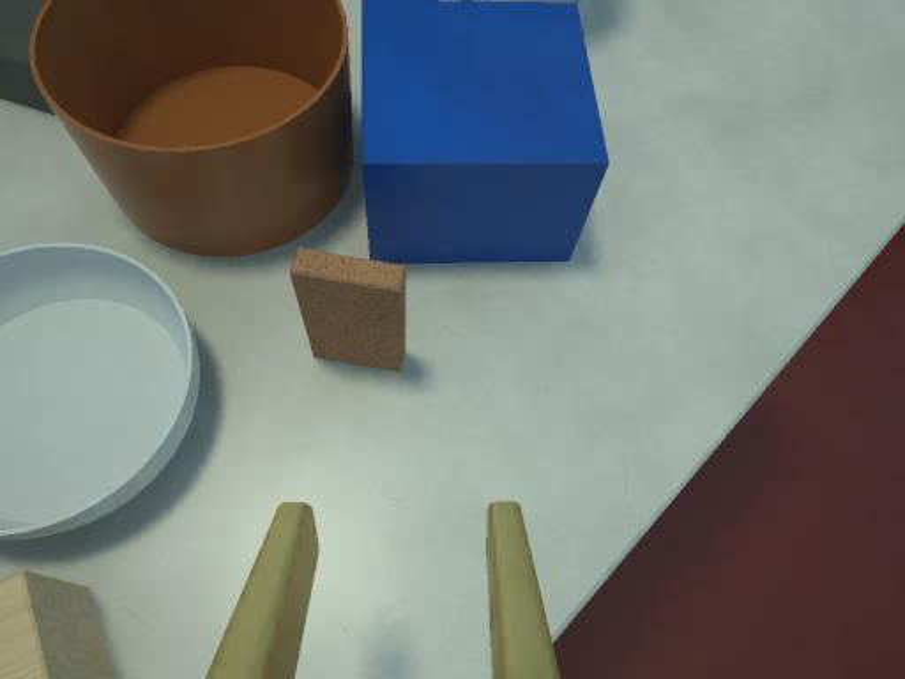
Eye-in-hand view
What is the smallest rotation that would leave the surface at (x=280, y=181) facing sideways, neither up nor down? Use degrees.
2°
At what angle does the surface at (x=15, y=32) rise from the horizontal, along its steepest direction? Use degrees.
0°
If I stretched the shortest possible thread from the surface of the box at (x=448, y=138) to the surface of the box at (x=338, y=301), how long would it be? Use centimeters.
3.7 cm
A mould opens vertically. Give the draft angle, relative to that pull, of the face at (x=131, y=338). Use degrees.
90°
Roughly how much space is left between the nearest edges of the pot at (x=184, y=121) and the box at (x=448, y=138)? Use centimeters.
0.5 cm
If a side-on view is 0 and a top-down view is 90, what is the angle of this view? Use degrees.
64°
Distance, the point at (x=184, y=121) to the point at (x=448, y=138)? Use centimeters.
14.5 cm
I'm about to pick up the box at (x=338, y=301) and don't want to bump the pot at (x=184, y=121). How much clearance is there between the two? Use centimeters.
4.5 cm
